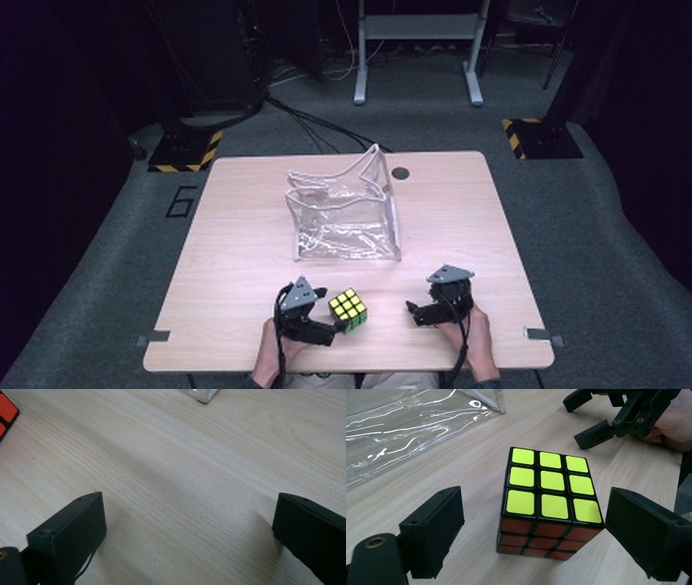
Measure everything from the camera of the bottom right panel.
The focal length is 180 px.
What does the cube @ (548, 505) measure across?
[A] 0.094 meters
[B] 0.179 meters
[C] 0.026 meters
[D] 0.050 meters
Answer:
D
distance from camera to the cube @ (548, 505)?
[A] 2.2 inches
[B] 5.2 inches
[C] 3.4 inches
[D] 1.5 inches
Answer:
C
